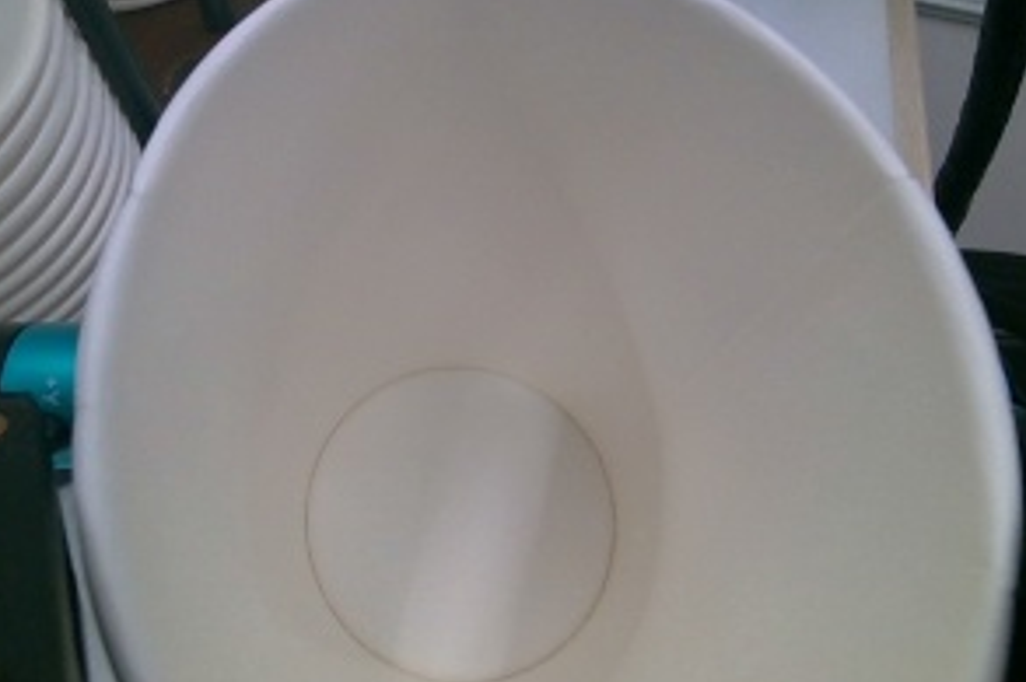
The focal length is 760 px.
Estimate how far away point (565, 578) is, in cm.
12.0
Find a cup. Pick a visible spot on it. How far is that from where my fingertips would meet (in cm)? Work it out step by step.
Where the fingertips would meet: pixel (478, 323), depth ≈ 11.4 cm
Cup: pixel (513, 309), depth ≈ 12.6 cm
Ahead = object depth - fingertip depth = 12.6 - 11.4 = 1.2 cm
Right of the fingertips ≈ 0.7 cm
Down from the fingertips ≈ -0.1 cm
Straight-line distance = sqrt(ahead^2 + right^2 + down^2) = sqrt(1.2^2 + 0.7^2 + (-0.1)^2) = 1.4 cm
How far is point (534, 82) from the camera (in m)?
0.093
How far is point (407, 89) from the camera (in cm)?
9.3
